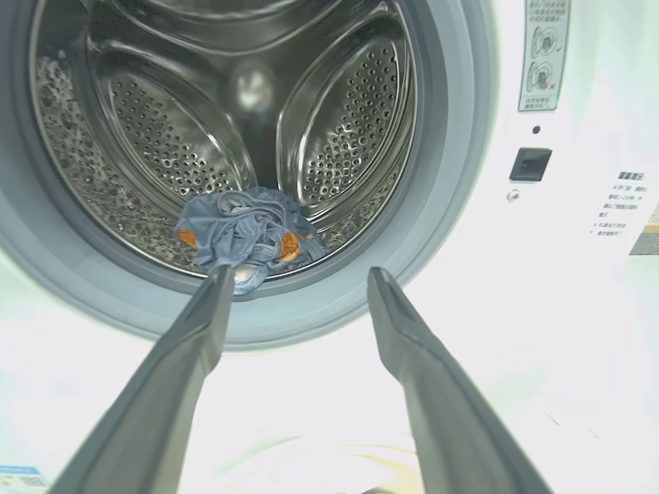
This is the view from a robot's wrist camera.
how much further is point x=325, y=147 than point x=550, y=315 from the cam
11.1 inches.
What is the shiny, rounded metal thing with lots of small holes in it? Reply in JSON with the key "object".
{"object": "washing machine drum"}
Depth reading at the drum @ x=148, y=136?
20.5 inches.
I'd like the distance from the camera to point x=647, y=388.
26.1 inches.
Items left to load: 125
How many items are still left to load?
125 items
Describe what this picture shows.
Two gripper fingers point toward the open door of a white front-loading washing machine, with a crumpled blue and orange piece of fabric lying inside.
